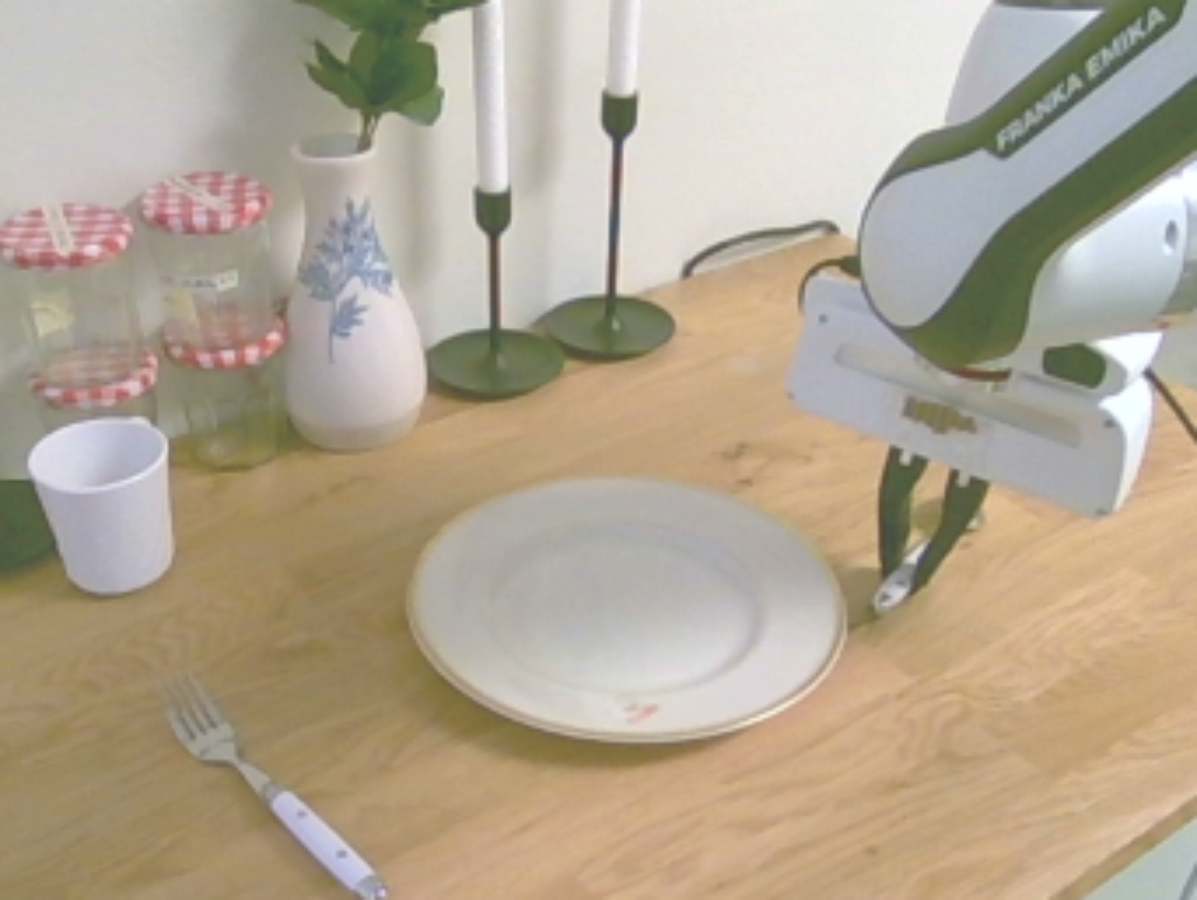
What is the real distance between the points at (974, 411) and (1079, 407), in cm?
6.0
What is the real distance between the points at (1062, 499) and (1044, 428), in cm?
4.0
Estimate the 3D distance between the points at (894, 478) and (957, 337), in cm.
24.4
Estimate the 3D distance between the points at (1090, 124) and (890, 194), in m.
0.102
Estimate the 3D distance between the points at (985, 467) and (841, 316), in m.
0.115
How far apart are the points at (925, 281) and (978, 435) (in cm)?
21.0
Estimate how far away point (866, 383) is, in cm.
77.9
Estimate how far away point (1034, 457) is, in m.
0.736
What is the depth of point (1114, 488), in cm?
71.4
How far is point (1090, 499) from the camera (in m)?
0.727
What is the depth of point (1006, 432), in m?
0.740
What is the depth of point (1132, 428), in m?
0.695
